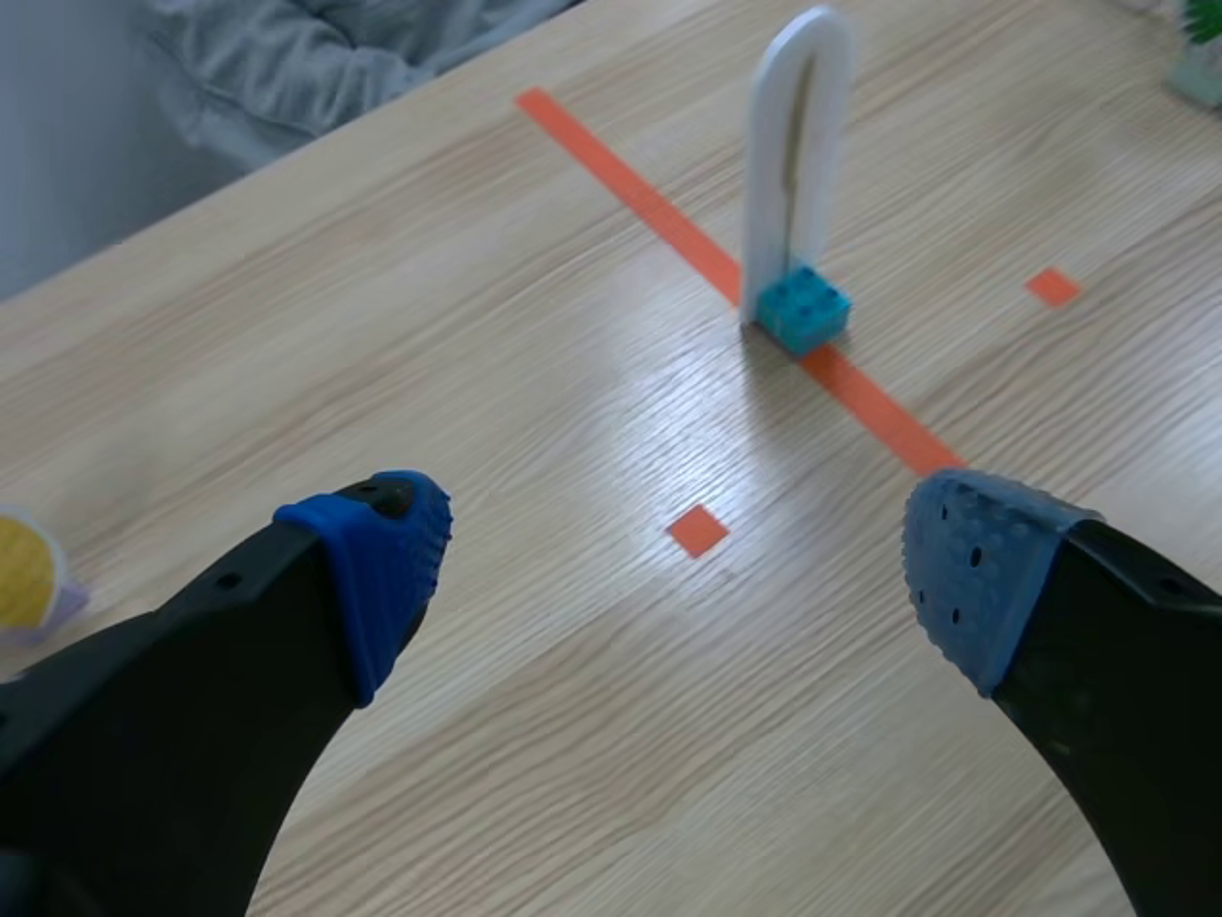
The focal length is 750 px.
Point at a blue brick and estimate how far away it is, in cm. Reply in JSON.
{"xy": [799, 310], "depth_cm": 35.1}
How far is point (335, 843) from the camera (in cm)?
28.4
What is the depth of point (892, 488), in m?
0.325
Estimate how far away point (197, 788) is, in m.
0.076
